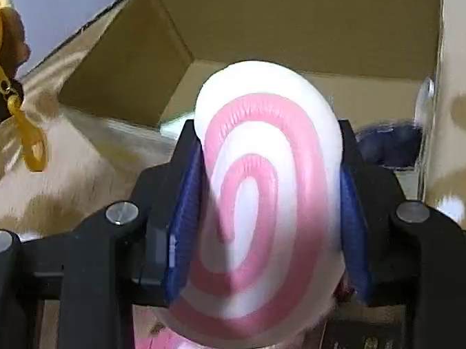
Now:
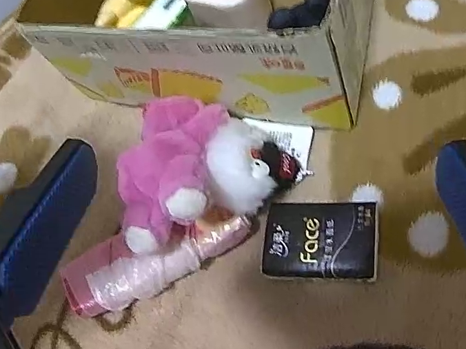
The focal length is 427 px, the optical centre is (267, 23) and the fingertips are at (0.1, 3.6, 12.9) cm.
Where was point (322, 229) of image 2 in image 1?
out of view
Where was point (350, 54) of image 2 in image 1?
[426, 180]
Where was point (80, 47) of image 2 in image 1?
[132, 143]
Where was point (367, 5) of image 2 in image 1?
[437, 116]
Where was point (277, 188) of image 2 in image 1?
[336, 307]
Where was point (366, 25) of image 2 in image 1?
[434, 138]
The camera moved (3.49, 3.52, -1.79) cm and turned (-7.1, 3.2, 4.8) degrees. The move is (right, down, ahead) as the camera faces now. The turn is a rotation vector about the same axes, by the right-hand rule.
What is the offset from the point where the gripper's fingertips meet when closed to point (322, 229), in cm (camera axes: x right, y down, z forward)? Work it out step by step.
Same point in image 1: out of view, so can't triangulate
Estimated depth ≈ 22.1 cm
Right of the camera ≈ 3.1 cm
Down from the camera ≈ 11.7 cm
From the fingertips = (right, down, depth) − fingertips = (3.1, 11.7, 22.1) − (0.1, 3.6, 12.9) = (3.0, 8.1, 9.2) cm
Is that point where the fingertips would close? no
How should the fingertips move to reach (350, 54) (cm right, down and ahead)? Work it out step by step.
Same point in image 1: (426, 180)
Lens distortion: too large to triangulate
Estimated depth ≈ 25.1 cm
Right of the camera = (x − centre x) × depth / focal length = (350 − 267) × 25.1 / 427 = 4.9 cm
Down from the camera = (y − centre y) × depth / focal length = (54 − 23) × 25.1 / 427 = 1.8 cm
From the fingertips = (right, down, depth) − fingertips = (4.9, 1.8, 25.1) − (0.1, 3.6, 12.9) = (4.8, -1.8, 12.2) cm
Is that point where the fingertips would close? no
